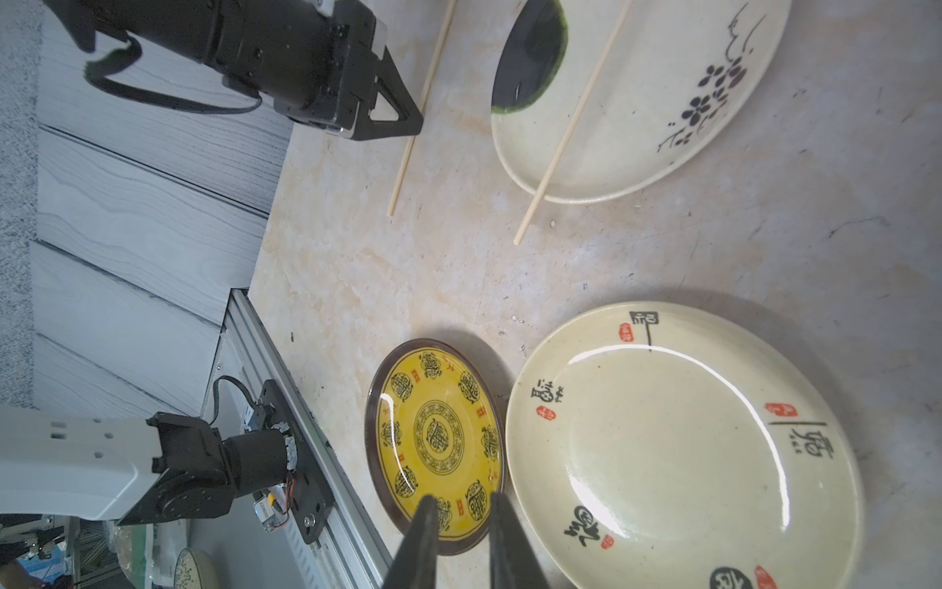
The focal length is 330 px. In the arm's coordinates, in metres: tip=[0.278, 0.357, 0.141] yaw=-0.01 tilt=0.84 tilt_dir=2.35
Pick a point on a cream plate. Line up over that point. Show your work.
Cream plate: at (677, 442)
Going straight down, the gripper lands at: (600, 423)
Offset right in the image ≈ 0.037 m
Offset up in the image ≈ -0.005 m
Image right, in the arm's axes = (cos(yaw), sin(yaw)) = (cos(-0.01), sin(-0.01)) = (1.000, -0.010)
Image up, in the arm's axes = (-sin(yaw), cos(yaw)) = (0.010, 1.000)
Move = offset right × image right + offset up × image up = 0.037 × (1.000, -0.010) + (-0.005) × (0.010, 1.000) = (0.037, -0.005) m
New position = tip + move = (0.278, 0.357) + (0.037, -0.005) = (0.315, 0.352) m
Length of the move = √(0.037² + (-0.005)²) = 0.037 m
Lined up before the move (within 0.02 m)? 0.037 ≥ 0.02, so no
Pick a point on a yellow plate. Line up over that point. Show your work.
Yellow plate: at (434, 403)
Going straight down, the gripper lands at: (600, 423)
Offset right in the image ≈ -0.133 m
Offset up in the image ≈ -0.003 m
Image right, in the arm's axes = (cos(yaw), sin(yaw)) = (cos(-0.01), sin(-0.01)) = (1.000, -0.010)
Image up, in the arm's axes = (-sin(yaw), cos(yaw)) = (0.010, 1.000)
Move = offset right × image right + offset up × image up = -0.133 × (1.000, -0.010) + (-0.003) × (0.010, 1.000) = (-0.133, -0.002) m
New position = tip + move = (0.278, 0.357) + (-0.133, -0.002) = (0.145, 0.355) m
Length of the move = √((-0.133)² + (-0.002)²) = 0.133 m
Lined up before the move (within 0.02 m)? 0.133 ≥ 0.02, so no
